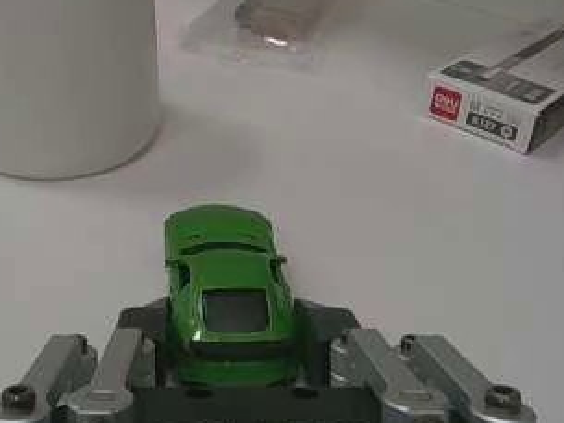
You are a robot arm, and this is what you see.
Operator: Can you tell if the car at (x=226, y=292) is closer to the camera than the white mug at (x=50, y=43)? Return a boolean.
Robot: True
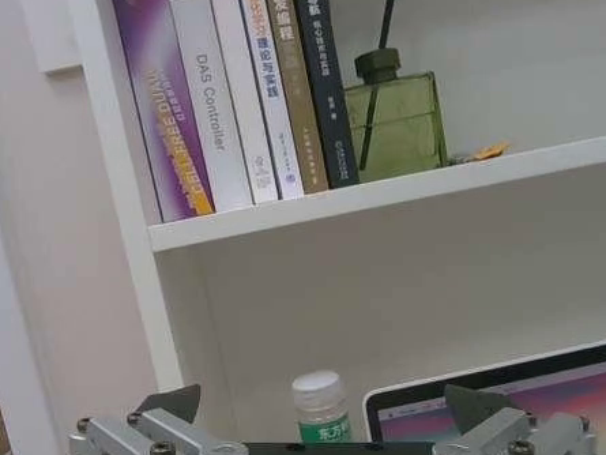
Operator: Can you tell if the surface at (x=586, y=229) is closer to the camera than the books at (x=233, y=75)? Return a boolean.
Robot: False
